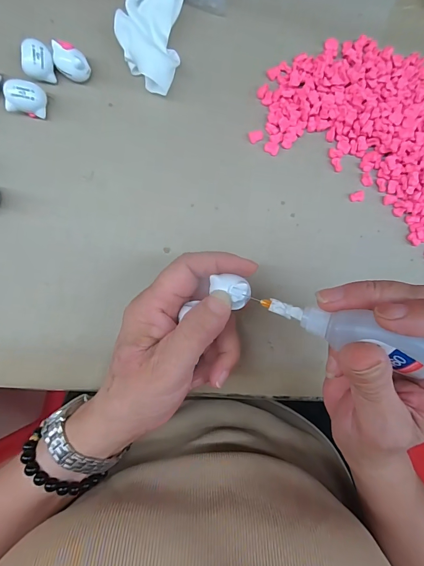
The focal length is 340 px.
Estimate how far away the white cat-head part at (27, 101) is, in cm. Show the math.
Edges: (4, 99), (47, 99)
Real size ≈ 3.2 cm
Apparent size = 47 - 4 = 43 px
Depth = focal length · real size / apparent size = 340 · 3.2 / 43 = 25.3 cm
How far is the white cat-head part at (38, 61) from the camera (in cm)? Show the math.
Edges: (32, 38), (41, 81)
Real size ≈ 3.3 cm
Apparent size = √((41 - 32)² + (81 - 38)²) = 44 px
Depth = focal length · real size / apparent size = 340 · 3.3 / 44 = 25.5 cm
